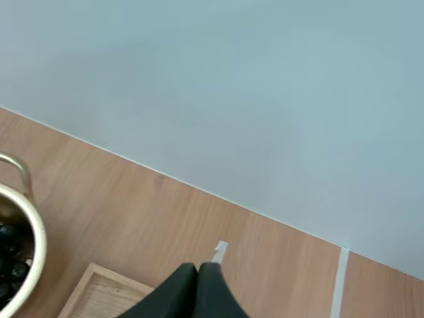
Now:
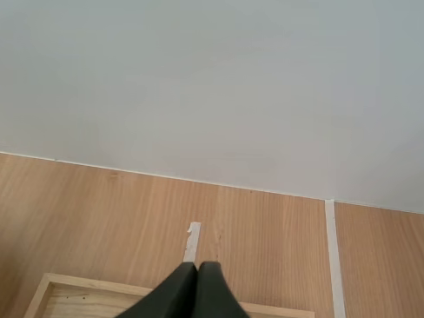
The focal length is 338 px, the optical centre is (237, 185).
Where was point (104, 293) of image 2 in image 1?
[136, 291]
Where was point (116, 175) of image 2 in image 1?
[163, 179]
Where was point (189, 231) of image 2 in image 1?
[217, 249]
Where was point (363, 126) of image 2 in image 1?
[396, 206]
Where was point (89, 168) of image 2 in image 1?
[139, 167]
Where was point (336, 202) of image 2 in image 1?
[351, 252]
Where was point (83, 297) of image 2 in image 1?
[117, 290]
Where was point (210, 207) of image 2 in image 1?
[239, 230]
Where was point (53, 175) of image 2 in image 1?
[107, 167]
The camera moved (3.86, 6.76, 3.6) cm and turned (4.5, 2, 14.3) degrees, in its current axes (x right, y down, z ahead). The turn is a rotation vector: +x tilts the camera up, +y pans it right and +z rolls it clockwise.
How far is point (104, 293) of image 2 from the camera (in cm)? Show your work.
Same point in image 1: (136, 291)
Lens distortion: small
Without the rotation = (136, 291) rotated by (-4.5, -2, -14.3) degrees = (154, 346)
Parallax in y = 346 - 293 = 53 px
Pixels from centre = 346 - 185 = 161 px
Depth = (focal length * move down - pixels from centre * move ahead) / parallax = (338 * 6.76 - 161 * 3.6) / 53 = (2284.88 - 579.6) / 53 = 1705.28 / 53 = 32.2 cm
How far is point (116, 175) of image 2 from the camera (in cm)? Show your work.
Same point in image 1: (163, 179)
Lens distortion: small
Without the rotation = (163, 179) rotated by (-4.5, -2, -14.3) degrees = (154, 226)
Parallax in y = 226 - 175 = 51 px
Pixels from centre = 226 - 185 = 41 px
Depth = (focal length * move down - pixels from centre * move ahead) / parallax = (338 * 6.76 - 41 * 3.6) / 51 = (2284.88 - 147.6) / 51 = 2137.28 / 51 = 41.9 cm
